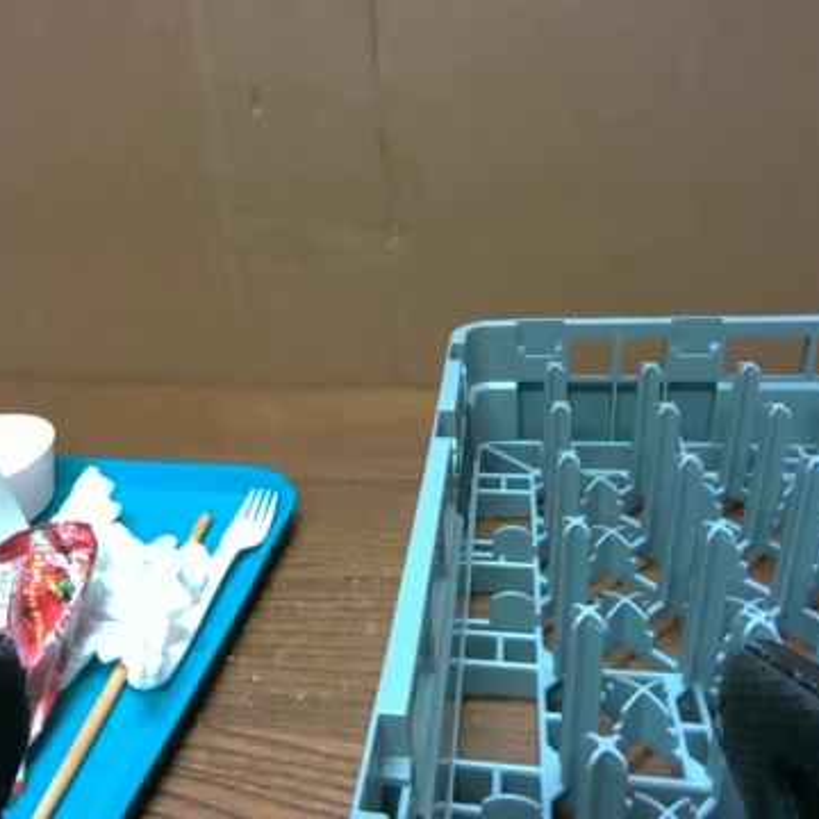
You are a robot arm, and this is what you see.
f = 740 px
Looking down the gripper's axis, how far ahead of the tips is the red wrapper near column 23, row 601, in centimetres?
20.6 centimetres
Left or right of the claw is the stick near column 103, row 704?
left
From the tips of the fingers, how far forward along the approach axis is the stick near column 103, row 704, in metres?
0.172 metres
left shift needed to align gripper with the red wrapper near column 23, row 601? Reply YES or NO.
YES
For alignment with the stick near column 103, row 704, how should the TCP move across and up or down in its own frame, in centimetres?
left 12.2 centimetres; down 18.7 centimetres
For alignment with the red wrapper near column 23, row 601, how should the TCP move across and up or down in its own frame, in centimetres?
left 16.8 centimetres; down 15.8 centimetres
